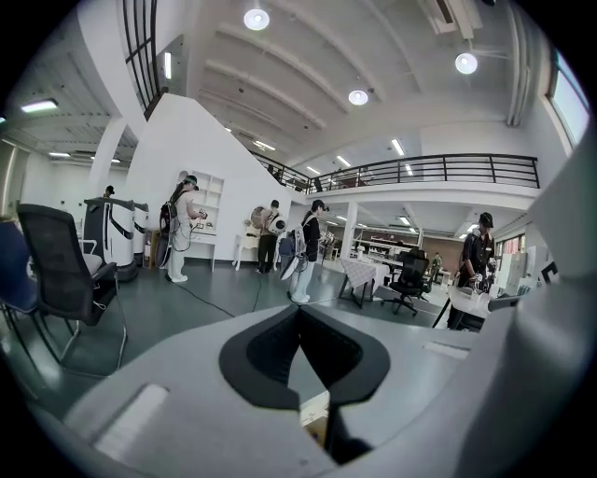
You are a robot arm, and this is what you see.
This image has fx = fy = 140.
Now find how far the spot at pixel (377, 172) is from the spot at pixel (252, 250). Use meters.
4.78

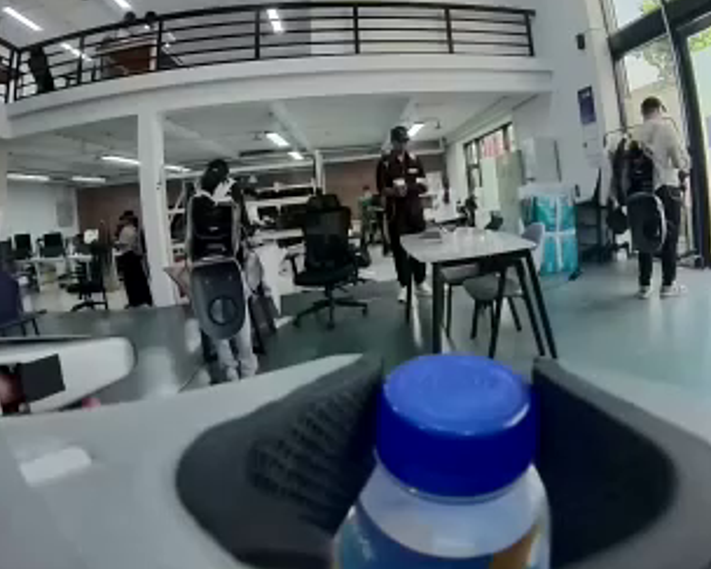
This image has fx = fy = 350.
Now find how far the spot at pixel (496, 66) is from the spot at pixel (527, 108). Use meters.
1.27

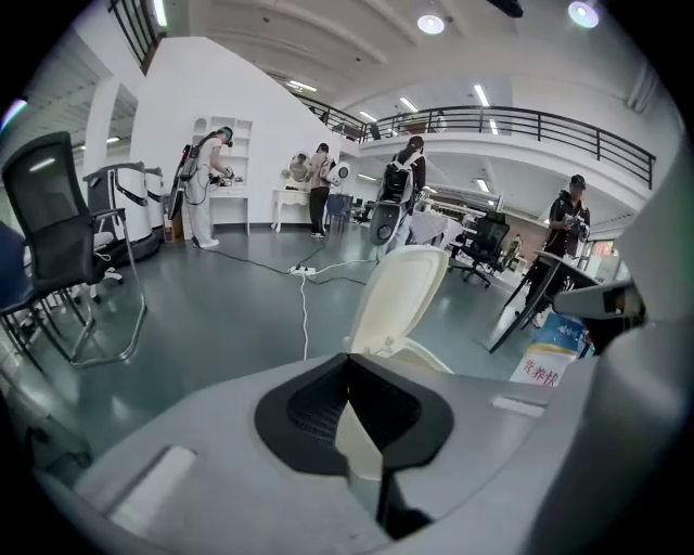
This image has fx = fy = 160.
Now find how far the spot at pixel (206, 192) is from the spot at pixel (193, 237). Use meters.
0.58

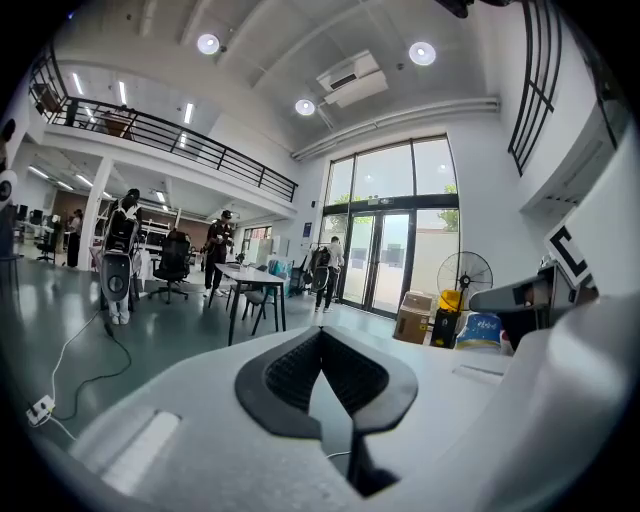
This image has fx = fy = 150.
Now find how far the spot at pixel (445, 211) is from the spot at pixel (303, 293). Use meters.
4.25

